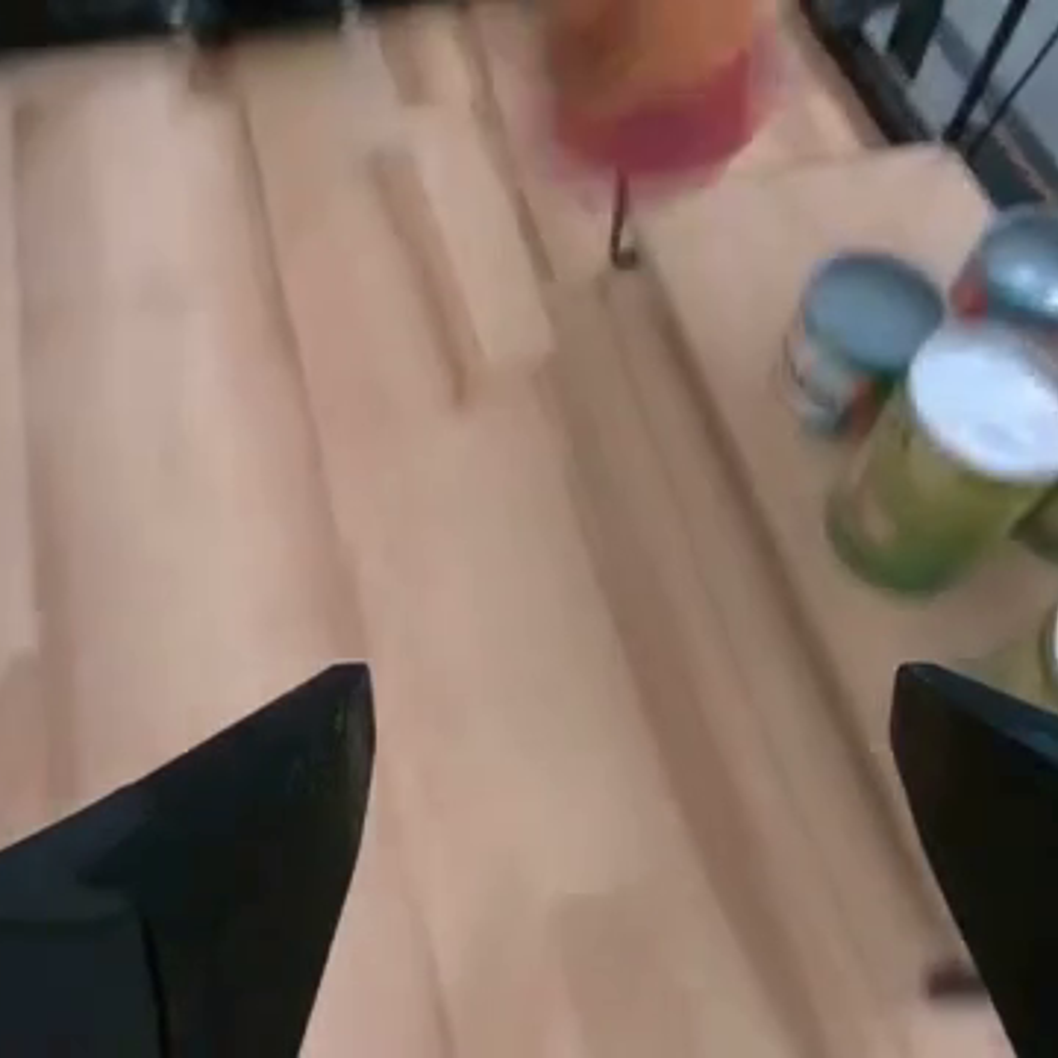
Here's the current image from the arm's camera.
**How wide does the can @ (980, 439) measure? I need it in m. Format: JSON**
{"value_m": 0.061}

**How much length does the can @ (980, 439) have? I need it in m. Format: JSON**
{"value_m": 0.112}

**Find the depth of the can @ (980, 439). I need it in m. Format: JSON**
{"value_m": 0.332}

